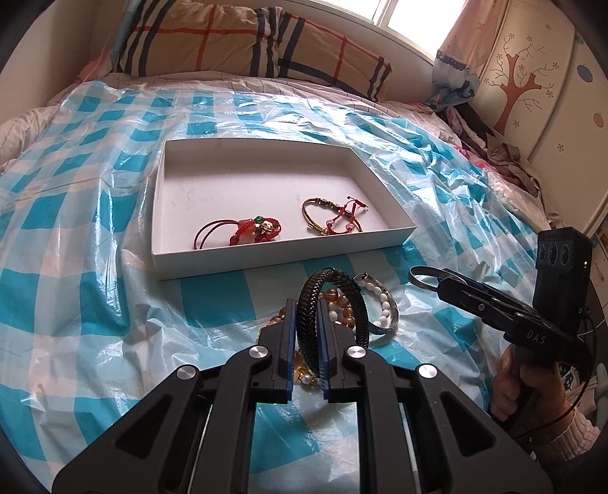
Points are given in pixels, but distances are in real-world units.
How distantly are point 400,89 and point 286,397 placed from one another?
143.5cm

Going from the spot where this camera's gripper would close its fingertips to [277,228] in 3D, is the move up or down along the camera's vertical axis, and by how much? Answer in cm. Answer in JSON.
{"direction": "up", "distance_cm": 5.4}

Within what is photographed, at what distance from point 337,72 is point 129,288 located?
3.453ft

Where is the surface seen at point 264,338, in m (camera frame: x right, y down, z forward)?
(-0.015, 0.036, 0.088)

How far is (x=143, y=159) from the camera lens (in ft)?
0.881

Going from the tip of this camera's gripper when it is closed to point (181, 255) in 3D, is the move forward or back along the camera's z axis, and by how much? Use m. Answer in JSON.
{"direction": "forward", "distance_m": 0.024}

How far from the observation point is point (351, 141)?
0.446 m

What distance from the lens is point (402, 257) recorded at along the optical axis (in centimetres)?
28.2

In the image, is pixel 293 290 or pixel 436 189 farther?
pixel 436 189

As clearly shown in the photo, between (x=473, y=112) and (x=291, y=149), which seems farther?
(x=473, y=112)

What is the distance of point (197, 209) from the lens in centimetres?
22.9

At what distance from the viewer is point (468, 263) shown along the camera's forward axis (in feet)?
0.966

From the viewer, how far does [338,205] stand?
1.007 feet

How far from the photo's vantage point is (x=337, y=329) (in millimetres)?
93

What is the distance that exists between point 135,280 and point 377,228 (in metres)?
0.283

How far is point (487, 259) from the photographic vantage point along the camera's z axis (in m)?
0.332

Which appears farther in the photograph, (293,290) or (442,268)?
(442,268)

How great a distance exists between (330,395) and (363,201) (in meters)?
0.305

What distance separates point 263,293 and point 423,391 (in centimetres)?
15.4

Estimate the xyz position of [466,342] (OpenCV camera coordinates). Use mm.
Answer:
(169, 98, 183)

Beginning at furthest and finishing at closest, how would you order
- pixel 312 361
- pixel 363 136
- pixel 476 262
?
pixel 363 136, pixel 476 262, pixel 312 361

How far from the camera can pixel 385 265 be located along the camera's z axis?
10.37 inches

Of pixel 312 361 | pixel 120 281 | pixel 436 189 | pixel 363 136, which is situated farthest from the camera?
pixel 363 136

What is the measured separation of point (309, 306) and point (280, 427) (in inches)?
2.97

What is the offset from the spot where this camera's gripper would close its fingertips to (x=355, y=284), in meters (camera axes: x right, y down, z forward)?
(0.033, -0.012, 0.010)

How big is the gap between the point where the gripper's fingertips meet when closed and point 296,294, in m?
0.071

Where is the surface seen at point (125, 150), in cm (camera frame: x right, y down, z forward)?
(-27.0, -14.9, 26.0)
